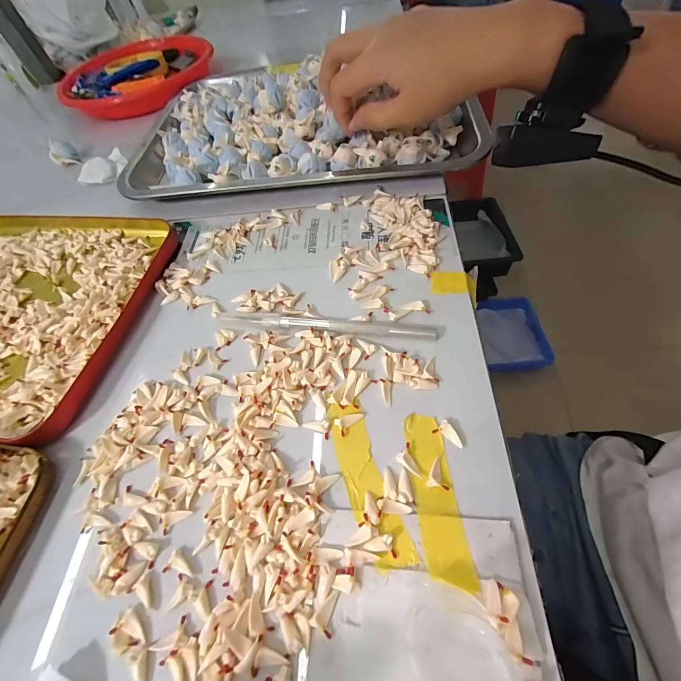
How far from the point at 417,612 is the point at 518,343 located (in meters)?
1.009

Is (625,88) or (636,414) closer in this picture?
(625,88)

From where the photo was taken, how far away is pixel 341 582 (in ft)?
0.492

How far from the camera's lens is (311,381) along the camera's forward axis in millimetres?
207

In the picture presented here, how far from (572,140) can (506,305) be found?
0.871 metres

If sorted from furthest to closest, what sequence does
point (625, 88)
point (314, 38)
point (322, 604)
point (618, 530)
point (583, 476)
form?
point (314, 38) → point (583, 476) → point (618, 530) → point (625, 88) → point (322, 604)

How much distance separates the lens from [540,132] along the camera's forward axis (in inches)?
10.00

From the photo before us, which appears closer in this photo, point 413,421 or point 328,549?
point 328,549

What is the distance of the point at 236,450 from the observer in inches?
7.39

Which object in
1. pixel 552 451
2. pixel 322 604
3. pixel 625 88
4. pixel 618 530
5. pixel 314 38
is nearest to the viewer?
pixel 322 604

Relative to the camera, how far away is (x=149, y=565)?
0.546 feet

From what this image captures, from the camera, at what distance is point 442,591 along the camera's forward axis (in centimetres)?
14.3

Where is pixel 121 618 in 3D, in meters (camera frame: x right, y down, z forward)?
(-0.100, 0.127, 0.153)

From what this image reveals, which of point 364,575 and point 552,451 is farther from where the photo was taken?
point 552,451

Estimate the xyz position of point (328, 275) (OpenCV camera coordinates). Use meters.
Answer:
(-0.009, -0.050, 0.257)

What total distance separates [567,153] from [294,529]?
327 mm

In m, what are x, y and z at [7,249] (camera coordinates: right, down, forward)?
(-0.305, -0.084, 0.307)

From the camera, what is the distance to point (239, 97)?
1.305 ft

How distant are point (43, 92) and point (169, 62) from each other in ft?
0.746

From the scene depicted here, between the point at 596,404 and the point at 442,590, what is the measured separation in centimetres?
101.8

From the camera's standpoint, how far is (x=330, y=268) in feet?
0.846

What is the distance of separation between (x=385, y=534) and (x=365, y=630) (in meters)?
0.037

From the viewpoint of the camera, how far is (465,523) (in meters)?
0.159
